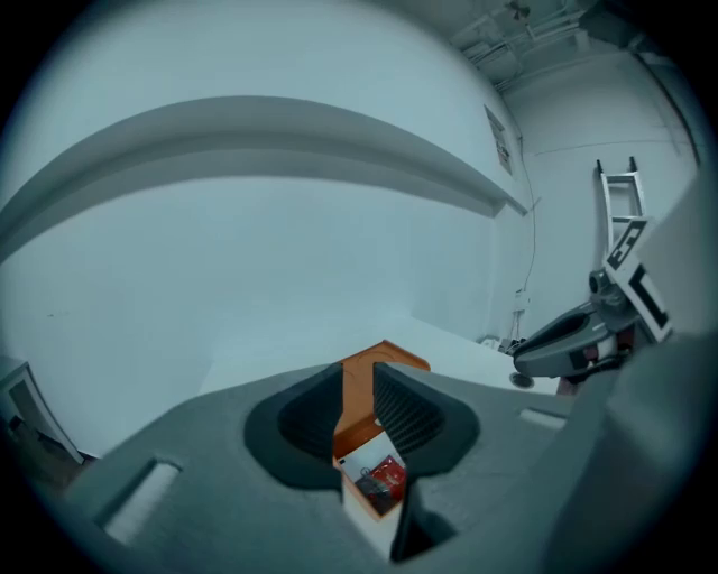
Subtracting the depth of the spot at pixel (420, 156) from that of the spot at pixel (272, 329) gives -8.0 centimetres.
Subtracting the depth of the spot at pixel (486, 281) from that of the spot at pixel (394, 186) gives -47.3 centimetres.
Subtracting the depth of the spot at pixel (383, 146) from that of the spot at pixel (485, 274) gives 54.2 centimetres.
